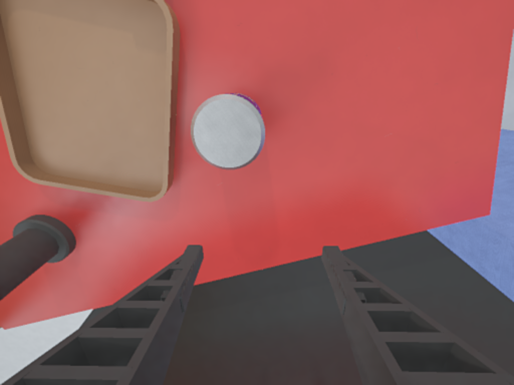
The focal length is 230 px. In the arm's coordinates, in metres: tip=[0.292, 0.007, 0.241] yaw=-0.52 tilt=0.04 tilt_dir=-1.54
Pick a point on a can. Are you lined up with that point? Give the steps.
Can: pixel (228, 130)
Where the gripper would land: (258, 149)
Error right in the image ≈ -0.030 m
Error up in the image ≈ 0.045 m
Image right, in the arm's axes = (cos(yaw), sin(yaw)) = (cos(-0.52), sin(-0.52)) = (0.868, -0.497)
Image up, in the arm's axes = (-sin(yaw), cos(yaw)) = (0.497, 0.868)
Move = error right * image right + error up * image up = -0.030 * (0.868, -0.497) + 0.045 * (0.497, 0.868) = (-0.004, 0.054) m
New position = tip + move = (0.292, 0.007) + (-0.004, 0.054) = (0.288, 0.061) m
Distance to move = sqrt((-0.004)^2 + 0.054^2) = 0.054 m
Lined up (within 0.02 m)? 0.054 >= 0.02, so no
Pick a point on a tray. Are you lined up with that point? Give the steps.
Tray: pixel (90, 93)
Where the gripper would land: (258, 149)
Error right in the image ≈ -0.226 m
Error up in the image ≈ 0.078 m
Image right, in the arm's axes = (cos(yaw), sin(yaw)) = (cos(-0.52), sin(-0.52)) = (0.868, -0.497)
Image up, in the arm's axes = (-sin(yaw), cos(yaw)) = (0.497, 0.868)
Move = error right * image right + error up * image up = -0.226 * (0.868, -0.497) + 0.078 * (0.497, 0.868) = (-0.157, 0.180) m
New position = tip + move = (0.292, 0.007) + (-0.157, 0.180) = (0.135, 0.187) m
Distance to move = sqrt((-0.157)^2 + 0.180^2) = 0.239 m
Lined up (within 0.02 m)? 0.239 >= 0.02, so no
